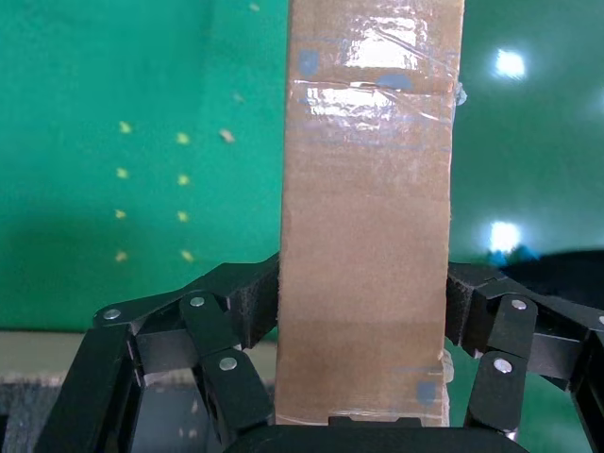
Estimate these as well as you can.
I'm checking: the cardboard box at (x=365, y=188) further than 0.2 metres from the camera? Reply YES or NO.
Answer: NO.
